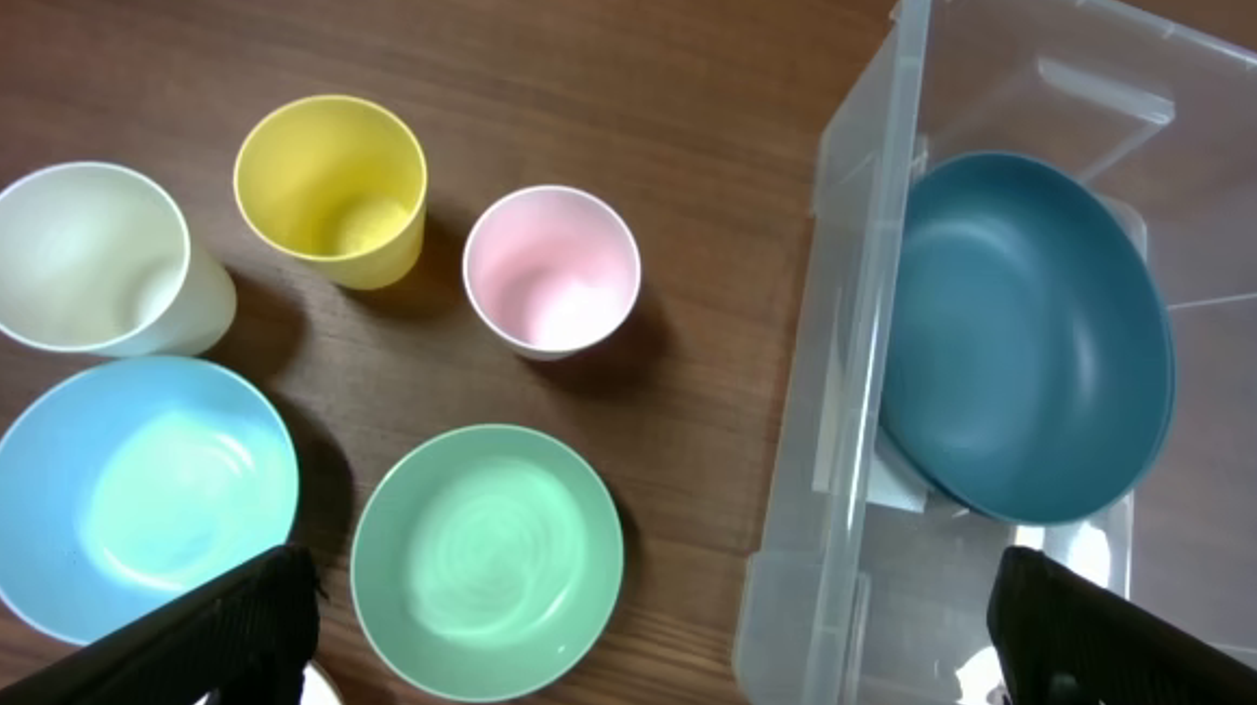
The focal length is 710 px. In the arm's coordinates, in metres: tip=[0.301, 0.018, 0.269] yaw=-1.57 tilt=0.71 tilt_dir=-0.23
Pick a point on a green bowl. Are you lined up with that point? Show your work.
Green bowl: pixel (490, 561)
Going straight down, the gripper lands at: (550, 521)
Error right in the image ≈ -0.030 m
Error up in the image ≈ -0.020 m
Image right, in the arm's axes = (cos(yaw), sin(yaw)) = (cos(-1.57), sin(-1.57)) = (0.001, -1.000)
Image up, in the arm's axes = (-sin(yaw), cos(yaw)) = (1.000, 0.001)
Move = error right * image right + error up * image up = -0.030 * (0.001, -1.000) + (-0.020) * (1.000, 0.001) = (-0.020, 0.030) m
Target = tip + move = (0.301, 0.018) + (-0.020, 0.030) = (0.281, 0.048) m
Length of the move = sqrt((-0.020)^2 + 0.030^2) = 0.036 m
Lined up (within 0.02 m)? 0.036 >= 0.02, so no
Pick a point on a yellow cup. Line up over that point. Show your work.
Yellow cup: pixel (336, 187)
Going straight down, the gripper lands at: (550, 521)
Error right in the image ≈ -0.118 m
Error up in the image ≈ 0.165 m
Image right, in the arm's axes = (cos(yaw), sin(yaw)) = (cos(-1.57), sin(-1.57)) = (0.001, -1.000)
Image up, in the arm's axes = (-sin(yaw), cos(yaw)) = (1.000, 0.001)
Move = error right * image right + error up * image up = -0.118 * (0.001, -1.000) + 0.165 * (1.000, 0.001) = (0.165, 0.118) m
Target = tip + move = (0.301, 0.018) + (0.165, 0.118) = (0.466, 0.136) m
Length of the move = sqrt(0.165^2 + 0.118^2) = 0.203 m
Lined up before moving (within 0.02 m)? 0.203 >= 0.02, so no
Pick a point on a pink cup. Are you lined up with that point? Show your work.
Pink cup: pixel (550, 267)
Going straight down, the gripper lands at: (550, 521)
Error right in the image ≈ -0.007 m
Error up in the image ≈ 0.134 m
Image right, in the arm's axes = (cos(yaw), sin(yaw)) = (cos(-1.57), sin(-1.57)) = (0.001, -1.000)
Image up, in the arm's axes = (-sin(yaw), cos(yaw)) = (1.000, 0.001)
Move = error right * image right + error up * image up = -0.007 * (0.001, -1.000) + 0.134 * (1.000, 0.001) = (0.134, 0.007) m
Target = tip + move = (0.301, 0.018) + (0.134, 0.007) = (0.435, 0.025) m
Length of the move = sqrt(0.134^2 + 0.007^2) = 0.134 m
Lined up (within 0.02 m)? 0.134 >= 0.02, so no
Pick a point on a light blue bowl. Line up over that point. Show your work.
Light blue bowl: pixel (133, 498)
Going straight down, the gripper lands at: (550, 521)
Error right in the image ≈ -0.195 m
Error up in the image ≈ 0.008 m
Image right, in the arm's axes = (cos(yaw), sin(yaw)) = (cos(-1.57), sin(-1.57)) = (0.001, -1.000)
Image up, in the arm's axes = (-sin(yaw), cos(yaw)) = (1.000, 0.001)
Move = error right * image right + error up * image up = -0.195 * (0.001, -1.000) + 0.008 * (1.000, 0.001) = (0.008, 0.195) m
Target = tip + move = (0.301, 0.018) + (0.008, 0.195) = (0.309, 0.213) m
Length of the move = sqrt(0.008^2 + 0.195^2) = 0.195 m
Lined up before moving (within 0.02 m)? 0.195 >= 0.02, so no
